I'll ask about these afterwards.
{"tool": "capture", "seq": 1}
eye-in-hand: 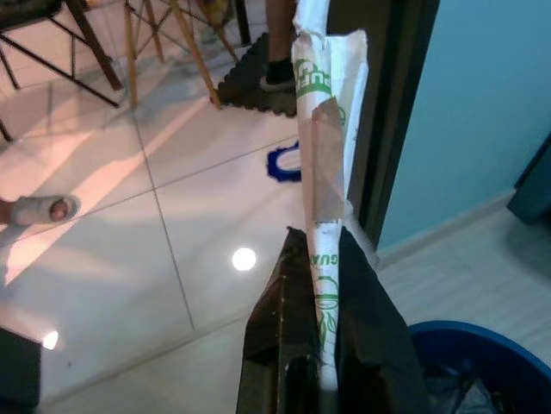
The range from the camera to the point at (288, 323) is 6 cm.
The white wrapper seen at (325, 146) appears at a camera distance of 7 cm.
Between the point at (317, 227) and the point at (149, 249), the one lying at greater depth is the point at (149, 249).
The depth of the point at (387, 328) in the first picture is 6 cm.
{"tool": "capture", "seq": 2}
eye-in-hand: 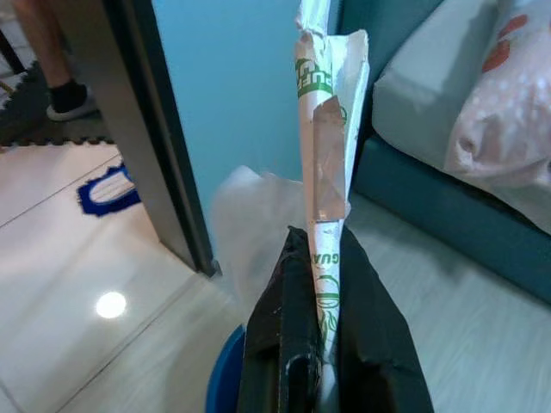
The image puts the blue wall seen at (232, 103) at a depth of 56 cm.
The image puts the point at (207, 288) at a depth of 83 cm.
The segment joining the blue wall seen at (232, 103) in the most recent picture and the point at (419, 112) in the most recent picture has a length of 40 cm.
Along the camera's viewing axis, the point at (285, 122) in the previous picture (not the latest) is 120 cm out.
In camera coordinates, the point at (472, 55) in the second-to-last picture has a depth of 45 cm.
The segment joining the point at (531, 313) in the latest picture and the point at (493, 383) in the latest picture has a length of 22 cm.
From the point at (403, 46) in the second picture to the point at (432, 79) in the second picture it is 13 cm.
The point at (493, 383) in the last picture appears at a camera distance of 72 cm.
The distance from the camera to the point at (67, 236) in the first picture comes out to 99 cm.
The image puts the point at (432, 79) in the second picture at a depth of 68 cm.
